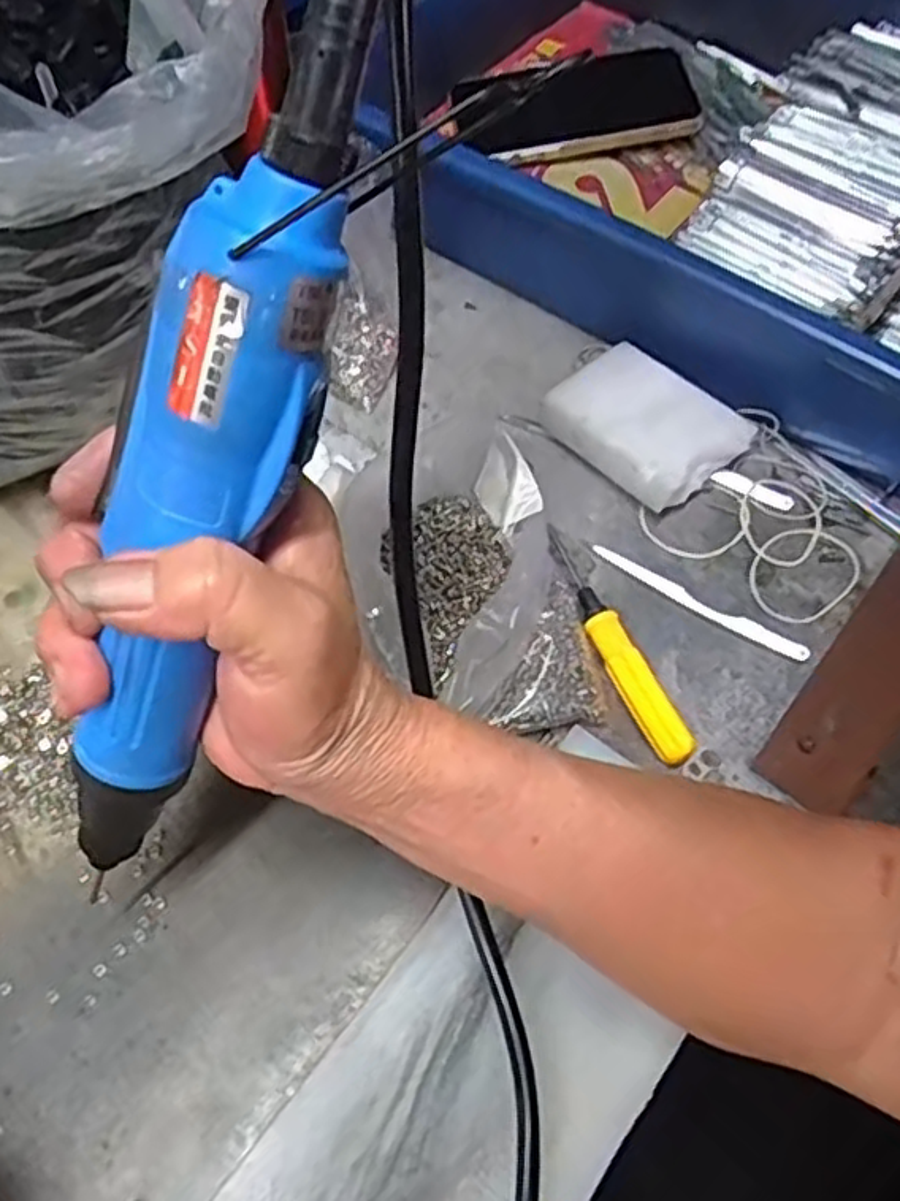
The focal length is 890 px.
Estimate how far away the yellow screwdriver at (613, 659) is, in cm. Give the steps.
Opposite edges: (548, 531), (689, 760)
Actual span across the line of sight ≈ 11.4 cm
Apparent span = √((689 - 548)² + (760 - 531)²) = 269 px
Depth = focal length · actual span / apparent span = 890 · 11.4 / 269 = 37.7 cm
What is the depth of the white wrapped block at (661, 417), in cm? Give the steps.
Opposite edges: (571, 374), (710, 478)
Actual span across the line of sight ≈ 8.5 cm
Apparent span = √((710 - 571)² + (478 - 374)²) = 174 px
Depth = focal length · actual span / apparent span = 890 · 8.5 / 174 = 43.5 cm
